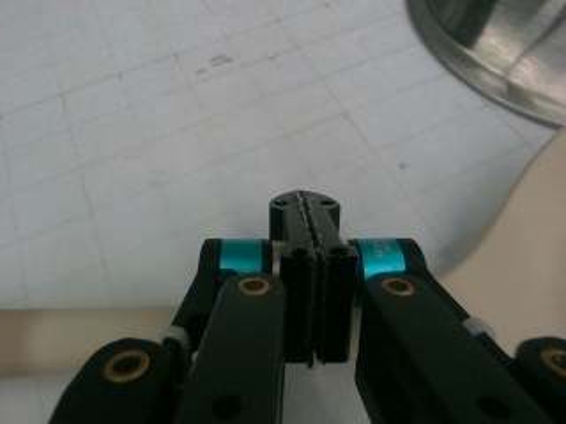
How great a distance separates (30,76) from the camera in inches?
5.97

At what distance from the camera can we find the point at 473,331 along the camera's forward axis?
0.203 feet

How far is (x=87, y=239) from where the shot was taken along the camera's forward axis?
0.12m

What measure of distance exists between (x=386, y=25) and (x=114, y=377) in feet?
0.54

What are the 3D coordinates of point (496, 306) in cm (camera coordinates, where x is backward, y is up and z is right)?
(-9.0, -2.2, 4.8)

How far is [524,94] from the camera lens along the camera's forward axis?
140 millimetres

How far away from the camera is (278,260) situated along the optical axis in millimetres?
76

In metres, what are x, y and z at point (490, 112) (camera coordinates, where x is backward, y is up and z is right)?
(-0.141, 0.036, 0.074)

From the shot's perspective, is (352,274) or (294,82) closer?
(352,274)

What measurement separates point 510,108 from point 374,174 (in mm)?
57

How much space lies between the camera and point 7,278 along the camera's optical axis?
0.366ft

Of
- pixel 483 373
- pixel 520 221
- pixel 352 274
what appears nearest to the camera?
pixel 483 373

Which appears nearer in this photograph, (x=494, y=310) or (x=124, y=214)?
(x=494, y=310)

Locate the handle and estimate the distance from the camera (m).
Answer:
[20, 340], 0.096 m

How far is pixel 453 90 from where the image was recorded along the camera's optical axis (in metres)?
0.15

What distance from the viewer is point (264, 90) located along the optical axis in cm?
14.6

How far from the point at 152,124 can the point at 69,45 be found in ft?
0.21
